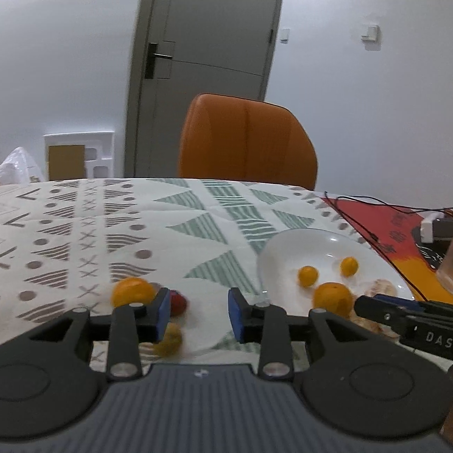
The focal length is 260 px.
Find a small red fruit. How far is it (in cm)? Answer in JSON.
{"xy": [178, 304], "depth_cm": 22.3}
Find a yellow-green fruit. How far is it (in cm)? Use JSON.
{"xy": [171, 343], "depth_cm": 18.7}
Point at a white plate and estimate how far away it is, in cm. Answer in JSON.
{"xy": [295, 248], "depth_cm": 30.4}
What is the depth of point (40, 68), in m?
1.117
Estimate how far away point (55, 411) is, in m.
0.040
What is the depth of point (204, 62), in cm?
138.0
